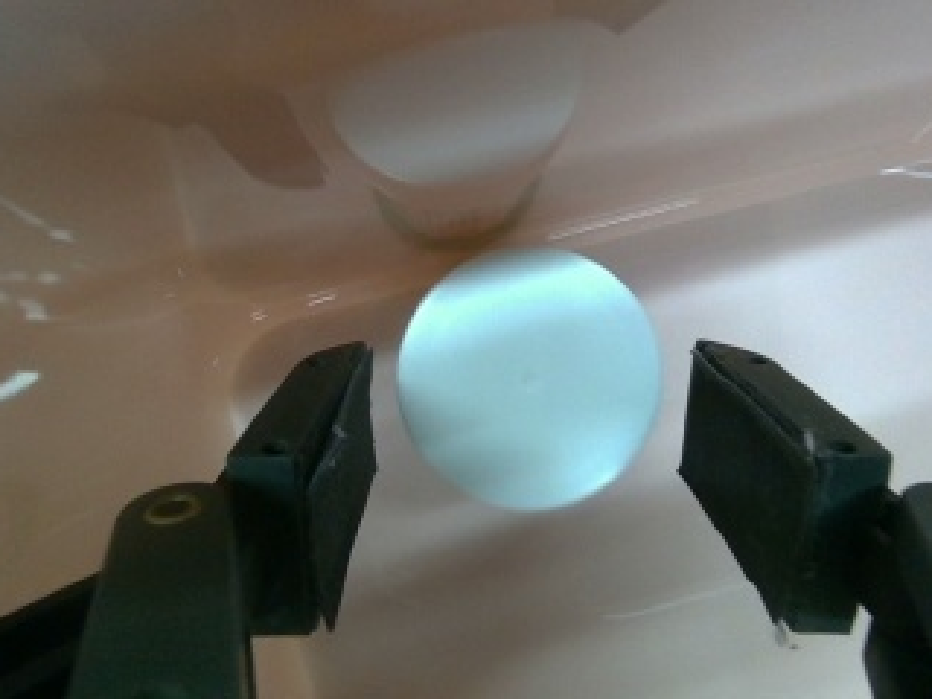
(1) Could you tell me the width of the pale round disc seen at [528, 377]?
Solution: About 4.0 cm.
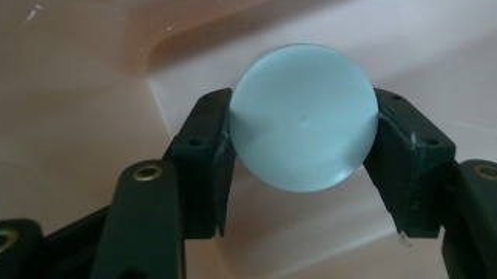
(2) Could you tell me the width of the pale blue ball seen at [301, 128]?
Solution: About 3.8 cm.
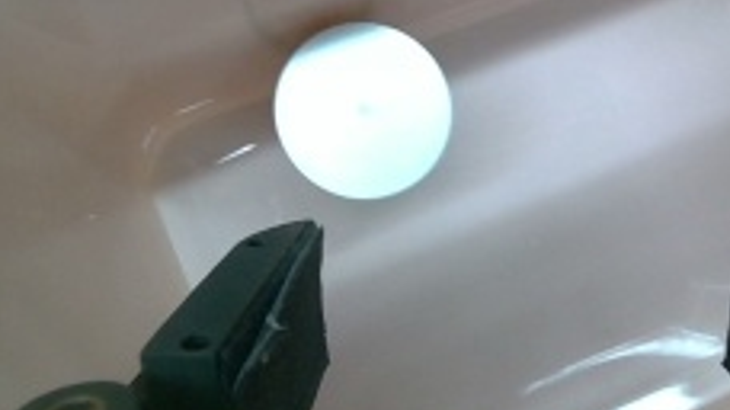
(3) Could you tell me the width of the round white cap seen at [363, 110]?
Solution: About 4.0 cm.
